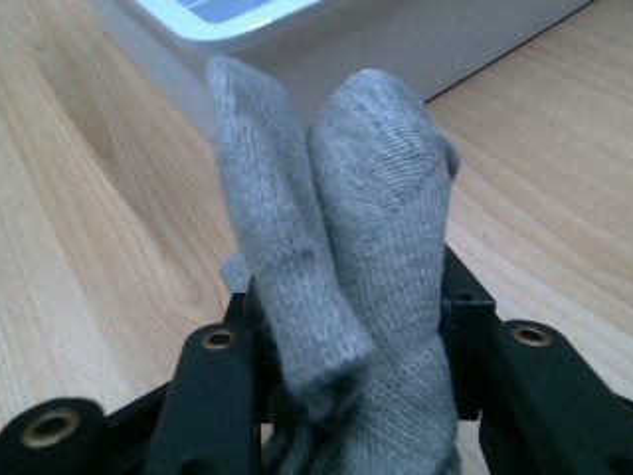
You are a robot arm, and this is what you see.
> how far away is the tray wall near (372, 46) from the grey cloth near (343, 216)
around 4.7 inches
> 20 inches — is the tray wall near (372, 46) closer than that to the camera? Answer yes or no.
yes
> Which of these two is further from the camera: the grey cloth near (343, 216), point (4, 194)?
point (4, 194)
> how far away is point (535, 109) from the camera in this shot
around 8.3 inches
